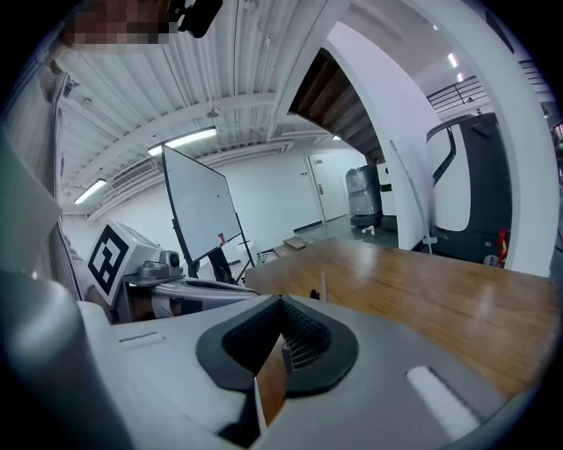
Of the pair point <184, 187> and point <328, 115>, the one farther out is point <328, 115>.
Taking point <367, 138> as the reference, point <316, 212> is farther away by 1.58 m.
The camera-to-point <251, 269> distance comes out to 0.67 m.
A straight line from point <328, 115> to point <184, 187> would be 2.52 m long.
